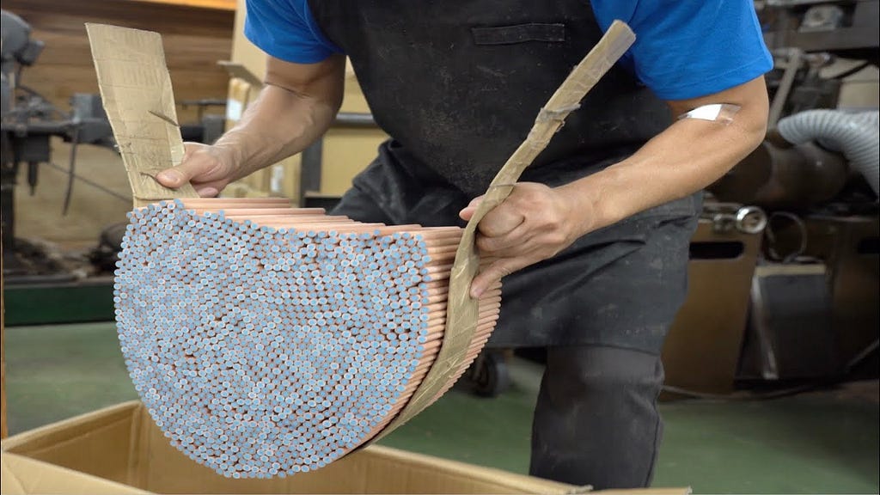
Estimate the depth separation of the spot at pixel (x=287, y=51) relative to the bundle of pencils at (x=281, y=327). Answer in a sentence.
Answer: My estimate is 0.44 meters.
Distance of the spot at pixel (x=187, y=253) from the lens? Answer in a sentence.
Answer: Its depth is about 1.56 meters.
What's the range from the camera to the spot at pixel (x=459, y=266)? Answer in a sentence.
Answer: The camera is 1.51 meters from the spot at pixel (x=459, y=266).
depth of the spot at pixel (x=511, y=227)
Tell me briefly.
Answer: Looks like 1.51 meters.
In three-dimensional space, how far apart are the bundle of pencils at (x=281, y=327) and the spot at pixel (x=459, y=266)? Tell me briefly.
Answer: Approximately 0.20 meters.
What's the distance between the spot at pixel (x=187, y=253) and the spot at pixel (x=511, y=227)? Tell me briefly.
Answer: Roughly 0.34 meters.
